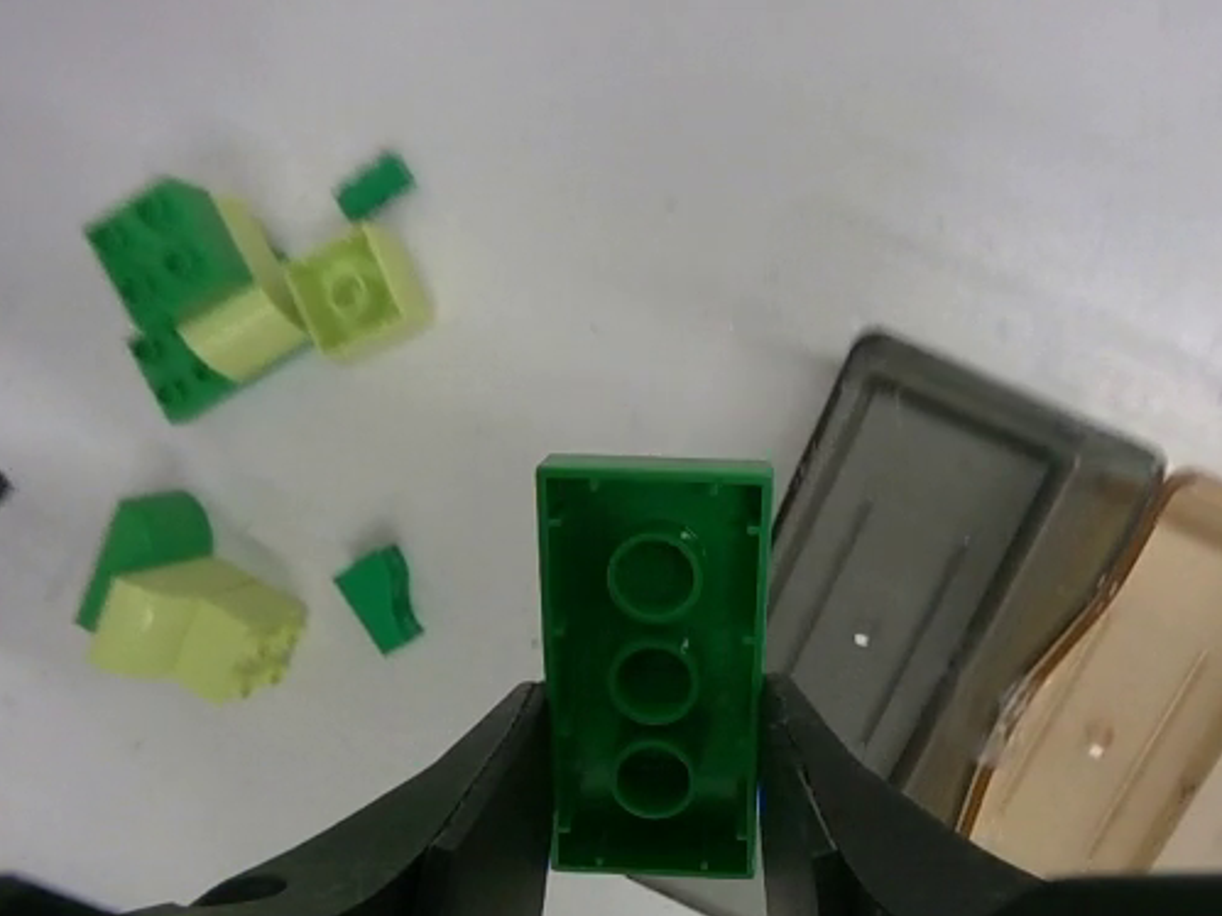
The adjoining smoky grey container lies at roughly 29.8 cm from the camera.
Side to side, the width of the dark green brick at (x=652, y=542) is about 3.0 cm.
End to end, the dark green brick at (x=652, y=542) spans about 6.1 cm.
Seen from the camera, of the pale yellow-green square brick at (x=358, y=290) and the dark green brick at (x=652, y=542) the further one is the pale yellow-green square brick.
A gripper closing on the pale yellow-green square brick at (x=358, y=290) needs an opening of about 3.8 cm.
